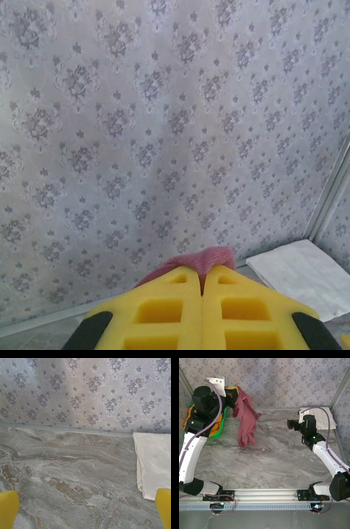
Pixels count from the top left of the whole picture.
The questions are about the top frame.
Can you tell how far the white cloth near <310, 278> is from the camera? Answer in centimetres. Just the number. 76.9
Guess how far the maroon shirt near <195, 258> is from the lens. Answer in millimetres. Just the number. 89
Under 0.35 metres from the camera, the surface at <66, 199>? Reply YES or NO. NO.
